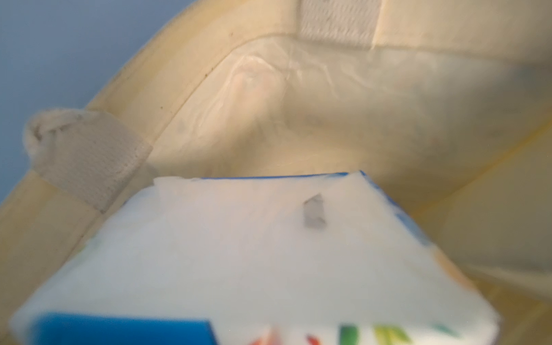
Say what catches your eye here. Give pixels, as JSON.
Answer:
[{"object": "blue-and-white tissue pack", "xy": [255, 261]}]

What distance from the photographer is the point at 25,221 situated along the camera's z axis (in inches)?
3.24

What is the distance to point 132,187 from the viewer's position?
0.104 metres

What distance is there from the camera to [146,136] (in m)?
0.102

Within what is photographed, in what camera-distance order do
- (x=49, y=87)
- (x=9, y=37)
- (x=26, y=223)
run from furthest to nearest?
1. (x=49, y=87)
2. (x=9, y=37)
3. (x=26, y=223)

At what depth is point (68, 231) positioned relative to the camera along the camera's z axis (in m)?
0.092

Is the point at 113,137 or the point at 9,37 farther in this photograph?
the point at 9,37

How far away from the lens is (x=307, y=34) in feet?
0.333

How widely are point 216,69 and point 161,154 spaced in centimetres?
4.7

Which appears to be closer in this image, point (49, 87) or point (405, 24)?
point (405, 24)

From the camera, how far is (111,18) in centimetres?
17.9

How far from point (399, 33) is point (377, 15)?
1.1cm

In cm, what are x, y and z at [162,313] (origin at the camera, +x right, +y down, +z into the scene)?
(-3.0, 3.5, 5.7)

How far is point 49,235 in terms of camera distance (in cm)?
8.8

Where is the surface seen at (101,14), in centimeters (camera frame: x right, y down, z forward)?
(-13.8, -11.7, 17.4)

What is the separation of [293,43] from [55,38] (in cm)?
19.2

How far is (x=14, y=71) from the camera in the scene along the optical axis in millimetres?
164

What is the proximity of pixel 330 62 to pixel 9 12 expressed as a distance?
0.214m
